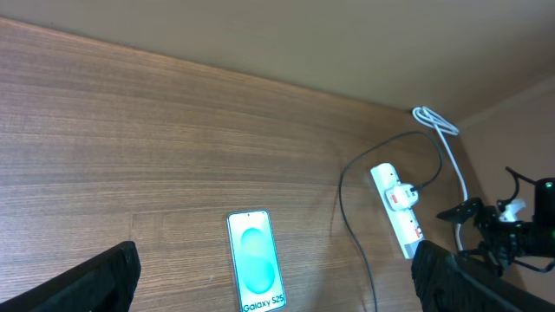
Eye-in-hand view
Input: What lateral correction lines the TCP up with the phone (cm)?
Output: left: 2.8
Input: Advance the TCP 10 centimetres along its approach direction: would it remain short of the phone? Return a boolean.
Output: true
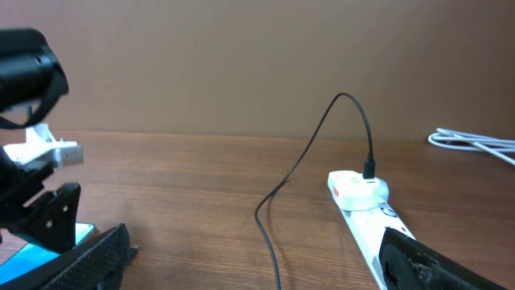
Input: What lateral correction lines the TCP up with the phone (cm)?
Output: left: 26.1
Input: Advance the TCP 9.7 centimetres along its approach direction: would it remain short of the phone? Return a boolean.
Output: true
